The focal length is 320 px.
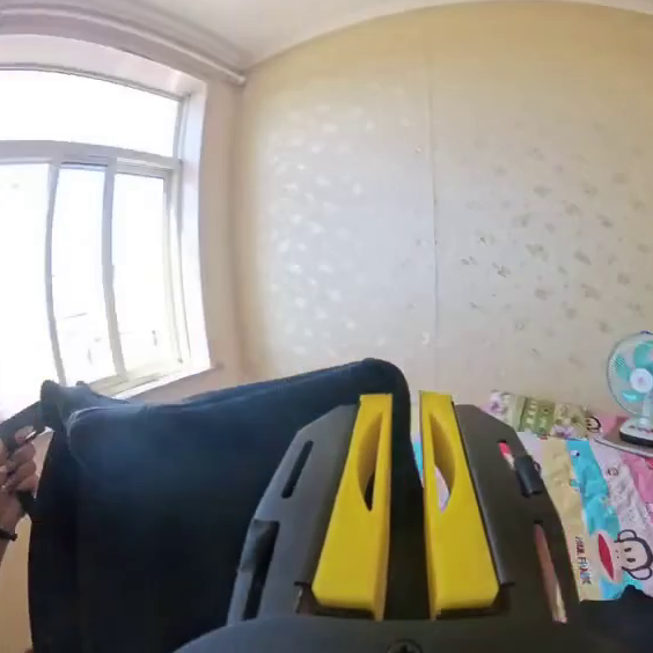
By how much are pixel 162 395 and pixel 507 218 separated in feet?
7.326

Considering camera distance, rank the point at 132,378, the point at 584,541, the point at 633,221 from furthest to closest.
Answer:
the point at 132,378
the point at 633,221
the point at 584,541

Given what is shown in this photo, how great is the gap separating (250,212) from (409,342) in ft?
5.000

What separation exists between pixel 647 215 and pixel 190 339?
9.655ft

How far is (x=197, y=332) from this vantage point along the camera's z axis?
7.591 feet

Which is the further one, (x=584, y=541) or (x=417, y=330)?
(x=417, y=330)

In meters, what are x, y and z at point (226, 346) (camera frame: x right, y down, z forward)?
(-0.751, 0.127, 2.420)

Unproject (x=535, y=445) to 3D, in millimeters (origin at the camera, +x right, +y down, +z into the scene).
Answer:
(904, 489, 1136)

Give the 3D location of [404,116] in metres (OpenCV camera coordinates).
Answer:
(0.388, -1.289, 1.756)

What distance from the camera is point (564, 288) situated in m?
1.369

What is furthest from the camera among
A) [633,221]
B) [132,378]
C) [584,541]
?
[132,378]

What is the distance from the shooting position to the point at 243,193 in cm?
243.6

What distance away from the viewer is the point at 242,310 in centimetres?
254.0

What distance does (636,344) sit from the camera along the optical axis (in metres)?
0.983

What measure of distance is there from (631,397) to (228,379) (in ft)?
8.348

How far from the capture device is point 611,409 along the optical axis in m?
1.227

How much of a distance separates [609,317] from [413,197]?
1253 mm

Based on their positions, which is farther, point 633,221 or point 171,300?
point 171,300

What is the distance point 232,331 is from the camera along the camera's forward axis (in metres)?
2.477

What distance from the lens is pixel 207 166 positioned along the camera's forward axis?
2285 millimetres

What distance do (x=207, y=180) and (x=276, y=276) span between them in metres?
0.911

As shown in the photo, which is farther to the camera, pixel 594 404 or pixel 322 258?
pixel 322 258

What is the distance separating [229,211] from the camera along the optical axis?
8.126ft
